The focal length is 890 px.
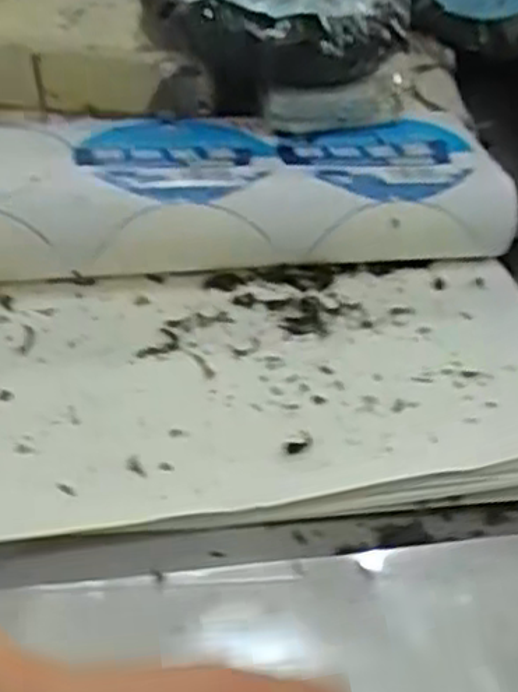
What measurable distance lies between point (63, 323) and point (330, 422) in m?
0.185

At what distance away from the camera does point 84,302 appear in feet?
1.950

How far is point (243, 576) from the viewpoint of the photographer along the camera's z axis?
44.3cm

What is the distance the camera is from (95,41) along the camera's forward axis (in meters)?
0.689

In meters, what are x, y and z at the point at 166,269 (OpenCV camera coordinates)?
(-0.062, -0.049, 0.607)

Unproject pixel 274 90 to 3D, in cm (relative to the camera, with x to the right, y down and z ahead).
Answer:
(1.0, -17.7, 67.5)

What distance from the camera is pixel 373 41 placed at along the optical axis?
26.44 inches

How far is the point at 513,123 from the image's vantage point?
32.38 inches

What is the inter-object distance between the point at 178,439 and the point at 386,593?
0.149 m

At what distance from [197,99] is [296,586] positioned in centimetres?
41.2

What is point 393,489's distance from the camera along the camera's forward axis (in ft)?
1.597

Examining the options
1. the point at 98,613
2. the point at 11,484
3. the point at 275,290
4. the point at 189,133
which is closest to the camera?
the point at 98,613

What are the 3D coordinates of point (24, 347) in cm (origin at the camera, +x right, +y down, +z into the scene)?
(-14.7, 0.2, 56.0)

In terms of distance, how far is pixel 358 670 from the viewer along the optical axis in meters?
0.421

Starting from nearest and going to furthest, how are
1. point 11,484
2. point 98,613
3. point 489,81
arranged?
point 98,613 < point 11,484 < point 489,81

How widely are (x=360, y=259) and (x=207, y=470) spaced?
20.5 centimetres

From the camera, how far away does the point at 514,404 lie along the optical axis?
0.528 m

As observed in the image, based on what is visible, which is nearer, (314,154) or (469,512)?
(469,512)

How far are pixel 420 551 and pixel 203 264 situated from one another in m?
0.251

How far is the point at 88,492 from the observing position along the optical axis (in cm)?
48.6

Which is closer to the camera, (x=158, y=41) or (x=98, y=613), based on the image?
(x=98, y=613)

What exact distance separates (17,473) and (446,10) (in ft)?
1.775

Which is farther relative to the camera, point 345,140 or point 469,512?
point 345,140
